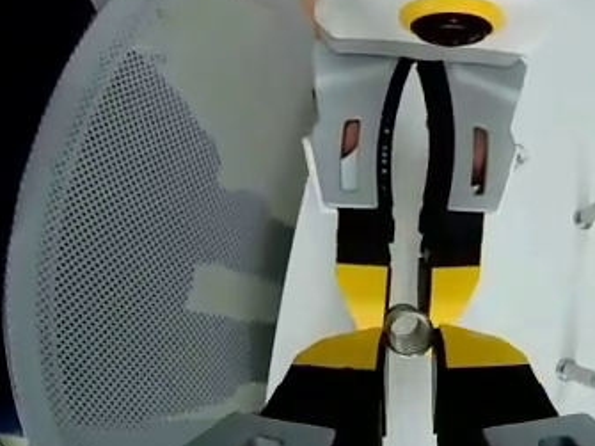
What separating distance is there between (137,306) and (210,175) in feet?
0.35

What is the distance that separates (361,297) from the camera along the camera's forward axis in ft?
0.48

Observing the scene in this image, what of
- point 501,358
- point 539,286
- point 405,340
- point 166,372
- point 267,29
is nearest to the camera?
point 501,358

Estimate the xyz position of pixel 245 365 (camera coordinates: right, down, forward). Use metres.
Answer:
(-0.046, 0.114, 0.289)

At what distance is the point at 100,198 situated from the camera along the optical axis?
8.28 inches

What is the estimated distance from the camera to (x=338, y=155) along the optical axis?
137 millimetres

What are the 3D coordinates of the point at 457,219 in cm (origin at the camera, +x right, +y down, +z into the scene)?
(6.1, -0.1, 13.5)

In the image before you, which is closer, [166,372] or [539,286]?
[539,286]

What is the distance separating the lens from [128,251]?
0.23 metres

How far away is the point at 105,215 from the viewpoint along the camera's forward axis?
0.21 metres

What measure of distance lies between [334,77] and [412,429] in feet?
0.74

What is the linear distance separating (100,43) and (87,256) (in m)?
0.13

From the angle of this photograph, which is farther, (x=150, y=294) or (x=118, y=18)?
(x=150, y=294)

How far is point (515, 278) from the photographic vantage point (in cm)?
22.6

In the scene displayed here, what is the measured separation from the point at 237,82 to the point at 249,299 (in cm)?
16.6

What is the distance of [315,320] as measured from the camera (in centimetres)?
26.3

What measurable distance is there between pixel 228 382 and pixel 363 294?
0.18 meters

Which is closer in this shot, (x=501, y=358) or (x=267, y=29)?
(x=501, y=358)

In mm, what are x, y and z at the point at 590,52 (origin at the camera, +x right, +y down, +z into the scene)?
(263, -154, 241)

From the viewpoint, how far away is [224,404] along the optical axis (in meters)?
0.27

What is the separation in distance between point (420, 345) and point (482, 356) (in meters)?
0.04

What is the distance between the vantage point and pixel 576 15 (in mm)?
253

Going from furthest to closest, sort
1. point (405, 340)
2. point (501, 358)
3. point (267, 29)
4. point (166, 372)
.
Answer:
1. point (267, 29)
2. point (166, 372)
3. point (405, 340)
4. point (501, 358)
